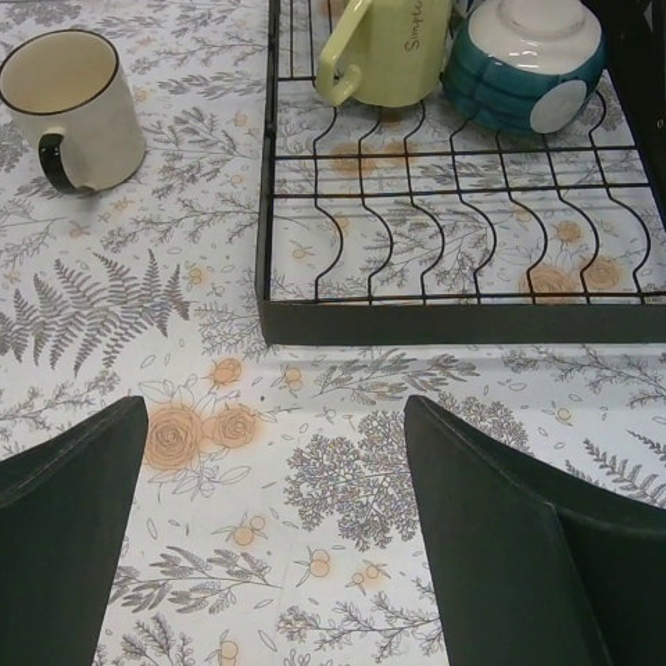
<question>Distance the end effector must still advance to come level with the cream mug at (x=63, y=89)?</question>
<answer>13.1 inches forward.</answer>
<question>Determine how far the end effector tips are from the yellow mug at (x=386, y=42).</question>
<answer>13.5 inches.</answer>
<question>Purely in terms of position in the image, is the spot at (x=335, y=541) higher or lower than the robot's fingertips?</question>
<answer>In the image, the spot at (x=335, y=541) appears lower than the robot's fingertips.</answer>
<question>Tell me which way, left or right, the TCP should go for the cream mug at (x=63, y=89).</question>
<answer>Looks like left.</answer>
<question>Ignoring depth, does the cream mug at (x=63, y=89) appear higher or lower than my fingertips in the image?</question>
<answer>In the image, the cream mug at (x=63, y=89) appears higher than the fingertips.</answer>
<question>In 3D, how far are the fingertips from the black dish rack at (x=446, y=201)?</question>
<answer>12.6 inches in a straight line.</answer>
